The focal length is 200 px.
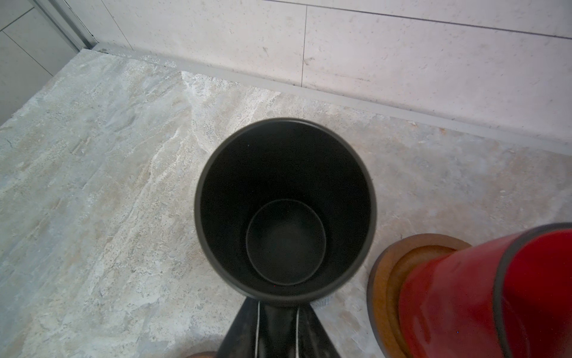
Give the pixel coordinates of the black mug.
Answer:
(284, 210)

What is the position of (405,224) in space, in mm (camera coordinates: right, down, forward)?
(117, 29, 183)

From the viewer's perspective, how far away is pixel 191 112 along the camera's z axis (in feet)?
0.844

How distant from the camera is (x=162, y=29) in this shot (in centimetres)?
29.8

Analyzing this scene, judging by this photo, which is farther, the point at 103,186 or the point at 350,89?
the point at 350,89

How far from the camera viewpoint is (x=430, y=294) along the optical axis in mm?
115

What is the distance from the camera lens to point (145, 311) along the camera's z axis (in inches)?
6.69

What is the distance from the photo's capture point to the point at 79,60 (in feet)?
1.043

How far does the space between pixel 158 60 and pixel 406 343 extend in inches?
17.61

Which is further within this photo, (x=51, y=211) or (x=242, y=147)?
(x=51, y=211)

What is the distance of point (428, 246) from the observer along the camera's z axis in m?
0.164

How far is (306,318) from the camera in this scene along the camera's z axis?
0.256 ft

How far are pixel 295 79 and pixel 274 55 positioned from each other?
0.131 ft

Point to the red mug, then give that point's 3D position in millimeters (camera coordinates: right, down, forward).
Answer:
(464, 294), at (85, 44, 91)

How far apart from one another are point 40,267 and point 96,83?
9.50 inches

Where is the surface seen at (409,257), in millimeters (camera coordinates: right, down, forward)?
(108, 51, 163)

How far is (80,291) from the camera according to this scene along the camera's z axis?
18.0 centimetres

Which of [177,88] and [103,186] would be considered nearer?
[103,186]

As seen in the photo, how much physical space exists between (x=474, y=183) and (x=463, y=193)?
0.017 metres
